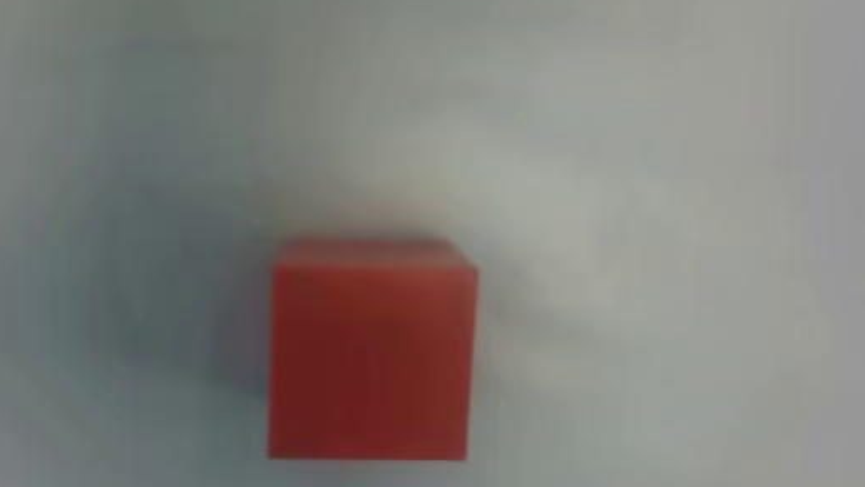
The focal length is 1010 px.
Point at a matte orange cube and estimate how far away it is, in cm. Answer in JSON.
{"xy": [375, 317], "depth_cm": 20.0}
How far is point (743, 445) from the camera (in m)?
0.251
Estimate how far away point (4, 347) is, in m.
0.252
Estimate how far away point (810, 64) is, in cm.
22.8
